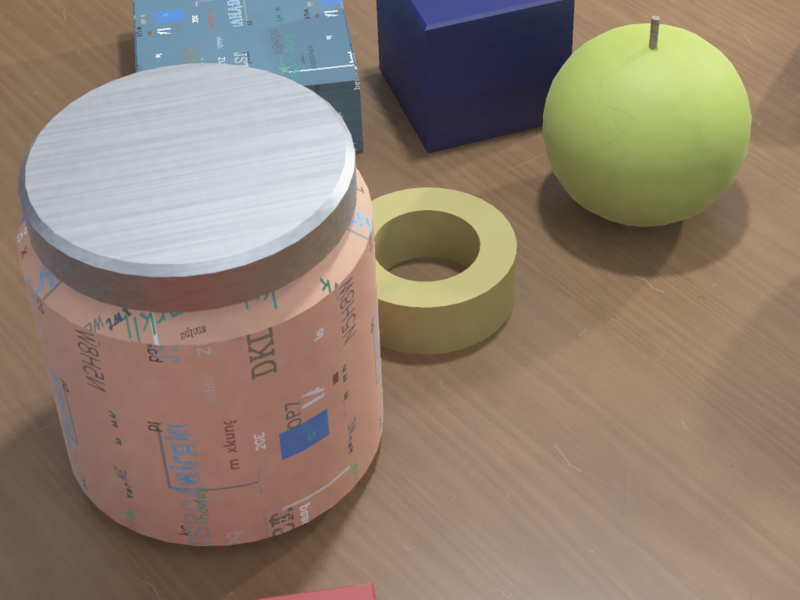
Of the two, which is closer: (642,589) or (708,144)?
(642,589)

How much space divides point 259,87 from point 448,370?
4.32 inches

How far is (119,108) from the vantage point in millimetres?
413

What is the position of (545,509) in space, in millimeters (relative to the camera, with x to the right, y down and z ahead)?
(39, 56, 444)

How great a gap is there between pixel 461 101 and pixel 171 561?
19.0cm

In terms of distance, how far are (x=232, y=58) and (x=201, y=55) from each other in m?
0.011

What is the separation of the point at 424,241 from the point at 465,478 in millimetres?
91

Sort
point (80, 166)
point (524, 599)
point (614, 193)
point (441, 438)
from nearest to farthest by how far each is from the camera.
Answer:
point (80, 166) < point (524, 599) < point (441, 438) < point (614, 193)

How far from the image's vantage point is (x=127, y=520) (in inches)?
17.08

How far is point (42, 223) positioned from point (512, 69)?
0.208m

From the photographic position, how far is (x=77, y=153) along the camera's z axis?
0.401 m

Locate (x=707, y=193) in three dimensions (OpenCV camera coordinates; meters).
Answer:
(0.092, -0.032, 0.500)

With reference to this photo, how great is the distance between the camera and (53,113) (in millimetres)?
578

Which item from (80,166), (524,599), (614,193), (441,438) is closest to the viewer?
(80,166)

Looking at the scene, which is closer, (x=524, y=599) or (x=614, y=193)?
(x=524, y=599)

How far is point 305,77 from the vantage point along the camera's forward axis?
537mm

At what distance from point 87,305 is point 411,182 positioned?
0.595 ft

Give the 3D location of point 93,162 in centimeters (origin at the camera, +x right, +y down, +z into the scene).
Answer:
(-7.3, -3.3, 39.8)

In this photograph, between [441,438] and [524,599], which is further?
[441,438]

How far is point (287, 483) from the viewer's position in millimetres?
422

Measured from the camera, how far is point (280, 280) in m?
0.382

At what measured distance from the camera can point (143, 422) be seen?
0.401 meters

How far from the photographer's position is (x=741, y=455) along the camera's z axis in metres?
0.456
